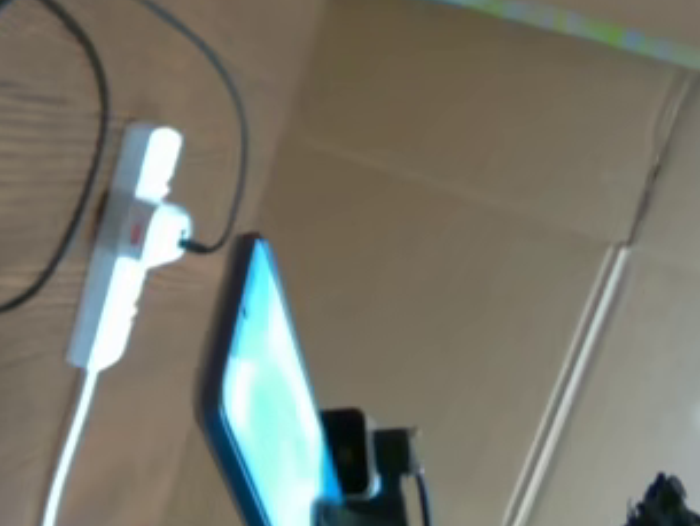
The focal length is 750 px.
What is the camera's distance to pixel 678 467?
89.0 cm

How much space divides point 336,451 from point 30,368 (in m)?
0.299

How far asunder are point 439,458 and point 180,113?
0.539 metres

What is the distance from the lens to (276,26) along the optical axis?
2.654 ft

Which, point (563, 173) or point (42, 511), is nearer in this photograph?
point (42, 511)

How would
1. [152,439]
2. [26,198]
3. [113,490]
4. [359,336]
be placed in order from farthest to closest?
1. [359,336]
2. [152,439]
3. [113,490]
4. [26,198]

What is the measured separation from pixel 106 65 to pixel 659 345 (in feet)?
2.248

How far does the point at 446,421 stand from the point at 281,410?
742mm

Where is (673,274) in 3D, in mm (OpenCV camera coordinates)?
(364, 13, 881)

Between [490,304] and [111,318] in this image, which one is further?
[490,304]

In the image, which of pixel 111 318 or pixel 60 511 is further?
pixel 60 511

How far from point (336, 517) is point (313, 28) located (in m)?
0.769

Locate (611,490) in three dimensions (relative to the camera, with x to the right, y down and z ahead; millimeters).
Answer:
(305, 267, 904)

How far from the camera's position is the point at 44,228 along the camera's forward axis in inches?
19.77

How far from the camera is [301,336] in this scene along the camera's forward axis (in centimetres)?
96.3

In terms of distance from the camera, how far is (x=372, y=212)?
93.8cm

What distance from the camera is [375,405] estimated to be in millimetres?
951

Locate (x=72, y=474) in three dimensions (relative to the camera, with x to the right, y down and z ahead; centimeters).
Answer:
(-26.0, 19.8, 67.5)

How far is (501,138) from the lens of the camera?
2.971ft

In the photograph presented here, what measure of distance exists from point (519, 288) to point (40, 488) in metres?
0.575

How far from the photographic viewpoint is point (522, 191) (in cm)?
90.5

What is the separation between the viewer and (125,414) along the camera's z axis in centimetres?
75.5

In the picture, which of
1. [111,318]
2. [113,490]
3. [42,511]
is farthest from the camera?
[113,490]
